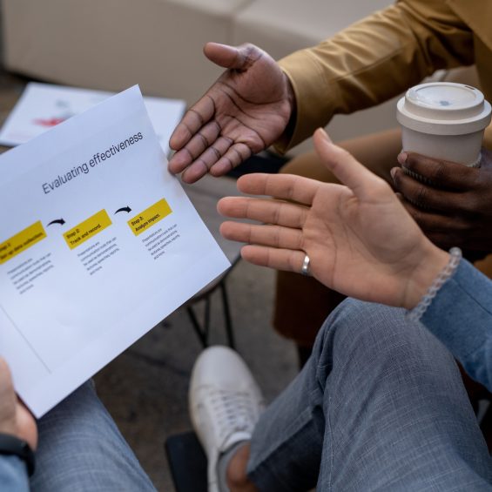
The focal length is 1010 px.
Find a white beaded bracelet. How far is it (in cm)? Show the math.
Pixel: (436, 285)
Endpoints: (412, 320), (461, 250)
Span in pixels = sqrt((461 - 412)^2 + (320 - 250)^2) = 85 px
Actual span ≈ 6.6 cm
Depth = focal length * actual span / span in pixels = 1010 * 6.6 / 85 = 78.4 cm
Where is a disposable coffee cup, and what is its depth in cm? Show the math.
Pixel: (444, 121)
Endpoints: (397, 107), (482, 133)
Span in pixels = sqrt((482 - 397)^2 + (133 - 107)^2) = 89 px
Actual span ≈ 8.0 cm
Depth = focal length * actual span / span in pixels = 1010 * 8.0 / 89 = 90.8 cm
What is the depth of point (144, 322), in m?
0.875
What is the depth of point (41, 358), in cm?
82.1
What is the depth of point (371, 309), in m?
0.902
